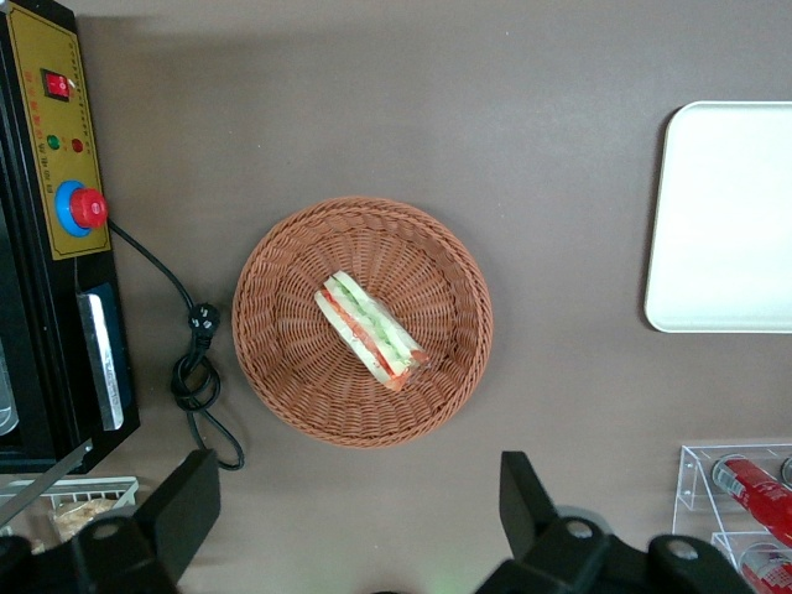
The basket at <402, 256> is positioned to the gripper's right.
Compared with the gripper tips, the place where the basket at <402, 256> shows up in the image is higher.
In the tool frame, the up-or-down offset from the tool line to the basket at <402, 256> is 4.0 cm up.
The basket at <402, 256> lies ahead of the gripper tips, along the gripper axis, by 40.5 cm.
